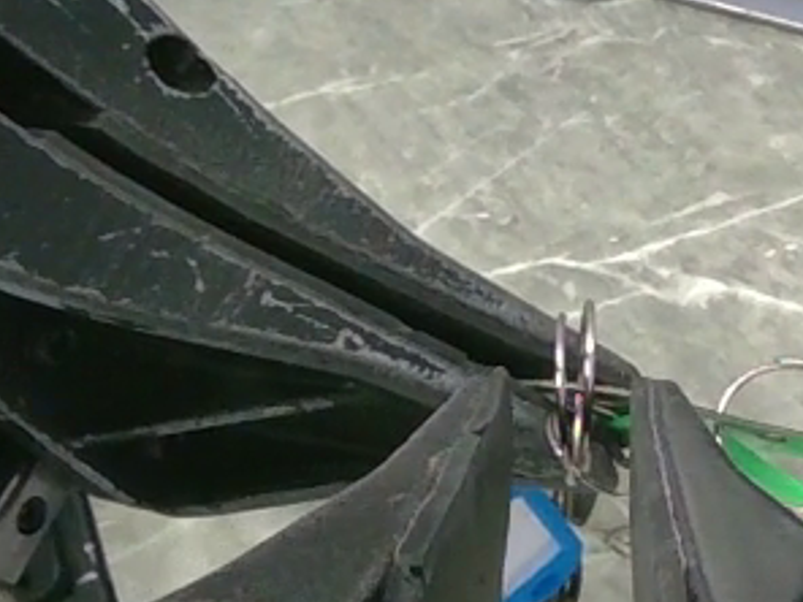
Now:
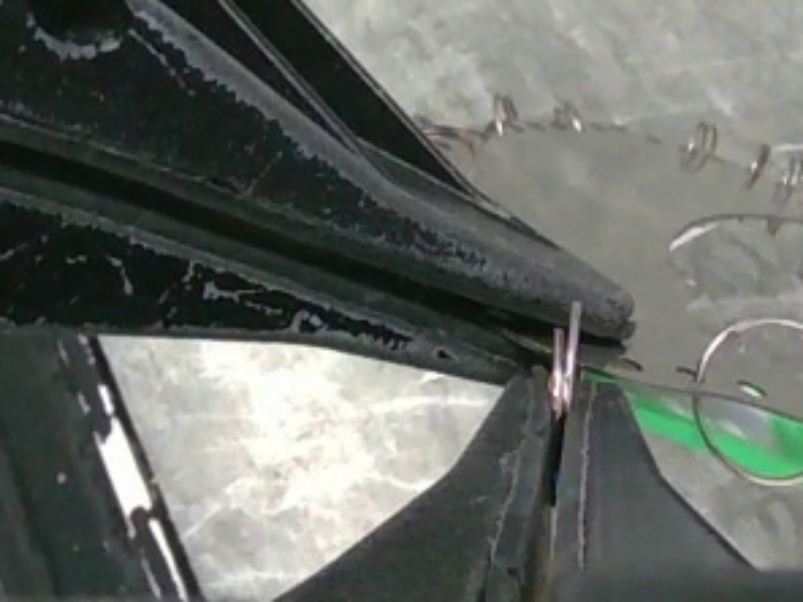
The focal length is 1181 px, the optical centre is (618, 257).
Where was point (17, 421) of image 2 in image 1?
out of view
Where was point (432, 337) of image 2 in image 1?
moved
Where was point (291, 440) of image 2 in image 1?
out of view
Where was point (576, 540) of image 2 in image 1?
on the gripper
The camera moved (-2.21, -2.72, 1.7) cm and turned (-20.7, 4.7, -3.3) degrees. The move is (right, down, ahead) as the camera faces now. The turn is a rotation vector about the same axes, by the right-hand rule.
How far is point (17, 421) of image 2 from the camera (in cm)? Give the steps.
In image 1: out of view, so can't triangulate
Depth by eye ≈ 42.4 cm
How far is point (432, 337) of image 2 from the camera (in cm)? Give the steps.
In image 1: it moved, so can't triangulate
Depth by eye ≈ 14.3 cm
